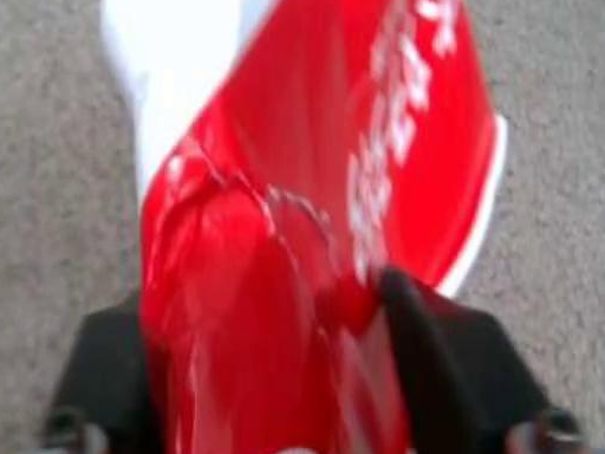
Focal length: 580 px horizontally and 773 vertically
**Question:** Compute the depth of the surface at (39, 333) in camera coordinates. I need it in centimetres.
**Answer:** 11.3 centimetres

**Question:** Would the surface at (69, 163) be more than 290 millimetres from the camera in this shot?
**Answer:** no

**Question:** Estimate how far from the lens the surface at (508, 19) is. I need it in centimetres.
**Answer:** 21.4 centimetres

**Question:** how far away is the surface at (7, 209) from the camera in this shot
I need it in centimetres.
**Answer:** 12.2 centimetres

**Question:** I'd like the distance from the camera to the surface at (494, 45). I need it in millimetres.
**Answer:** 205 millimetres

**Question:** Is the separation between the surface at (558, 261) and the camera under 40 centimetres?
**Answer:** yes

